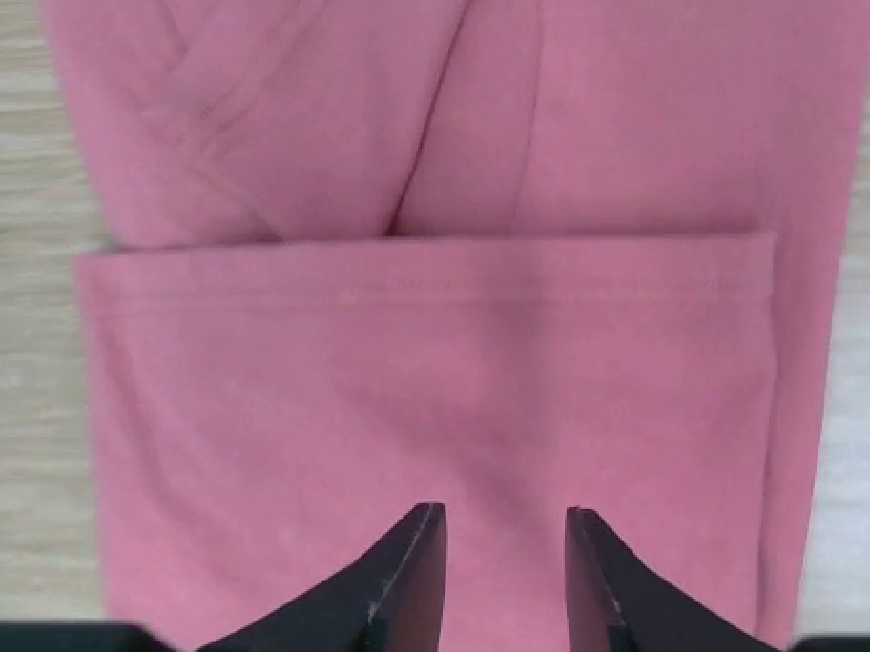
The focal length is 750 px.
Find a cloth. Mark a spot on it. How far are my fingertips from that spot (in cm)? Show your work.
Where the fingertips would meet: pixel (500, 524), depth ≈ 14.9 cm
Cloth: pixel (483, 244), depth ≈ 24.1 cm
Ahead = object depth - fingertip depth = 24.1 - 14.9 = 9.2 cm
Right of the fingertips ≈ -0.7 cm
Down from the fingertips ≈ -7.9 cm
Distance = √(ahead² + right² + down²) = √(9.2² + (-0.7)² + (-7.9)²) = 12.1 cm
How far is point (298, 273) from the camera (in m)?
0.254
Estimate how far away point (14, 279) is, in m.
0.277
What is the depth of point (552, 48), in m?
0.229
